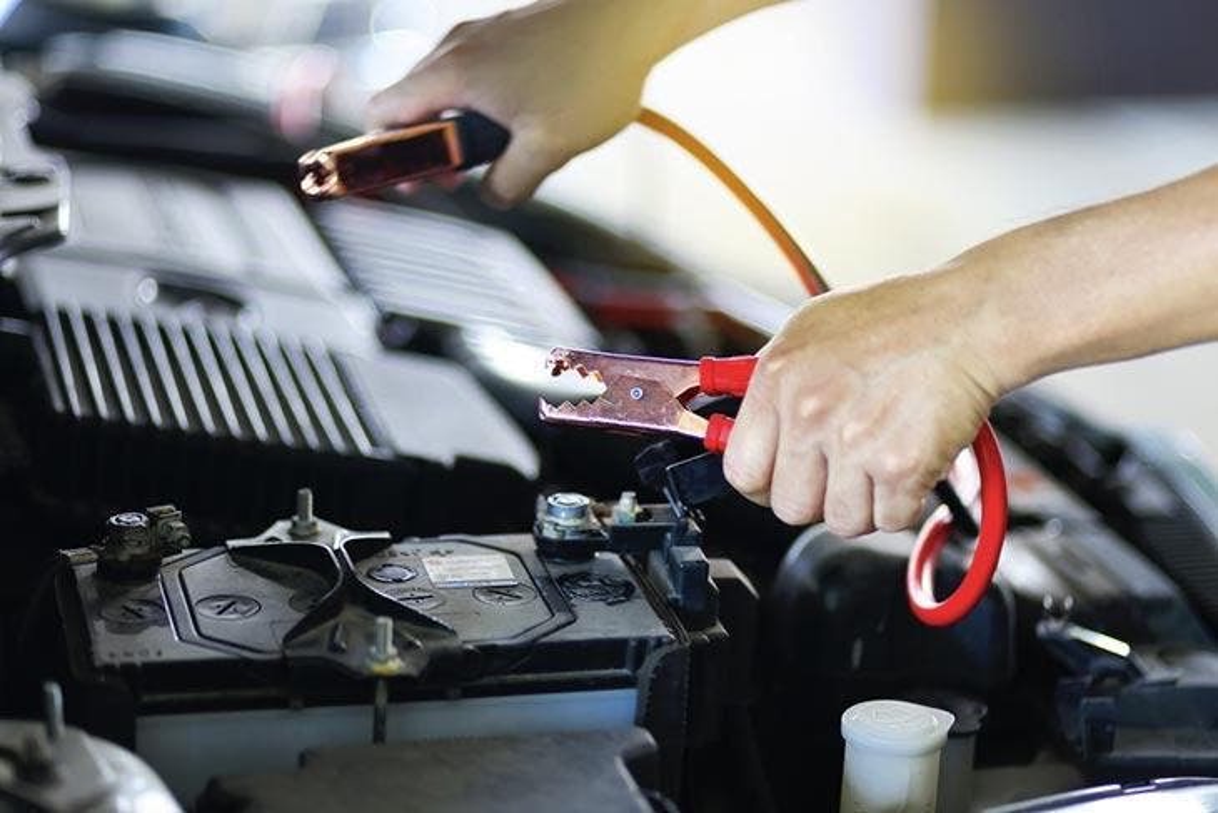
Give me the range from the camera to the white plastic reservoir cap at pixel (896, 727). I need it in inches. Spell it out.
Forty-one inches.
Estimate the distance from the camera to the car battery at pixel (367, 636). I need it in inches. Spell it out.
Forty inches.
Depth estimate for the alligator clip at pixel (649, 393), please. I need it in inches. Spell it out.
Forty-two inches.
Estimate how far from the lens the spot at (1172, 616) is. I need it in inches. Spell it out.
Forty-nine inches.
